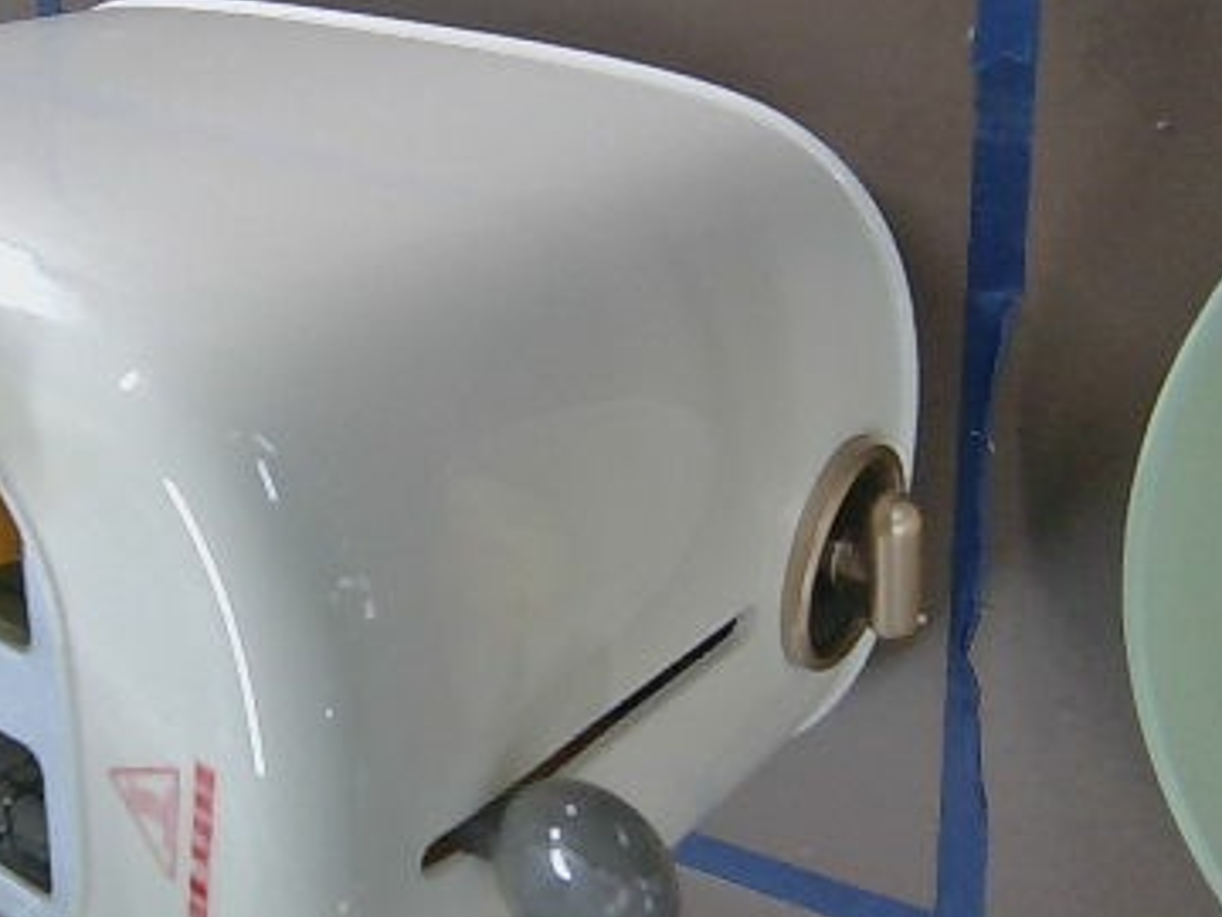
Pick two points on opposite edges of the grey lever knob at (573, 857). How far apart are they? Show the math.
True size ≈ 2.4 cm
Endpoints: (494, 826), (680, 900)
Size in pixels = √((680 - 494)² + (900 - 826)²) = 200 px
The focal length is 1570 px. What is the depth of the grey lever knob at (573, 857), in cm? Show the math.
Distance from the camera = focal length × true size / size in pixels = 1570 × 2.4 / 200 = 18.8 cm
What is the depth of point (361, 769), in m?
0.182
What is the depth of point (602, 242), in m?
0.223
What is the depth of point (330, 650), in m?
0.178
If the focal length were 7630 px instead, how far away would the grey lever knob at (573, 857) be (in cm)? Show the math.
Distance from the camera = focal length × true size / size in pixels = 7630 × 2.4 / 200 = 91.6 cm
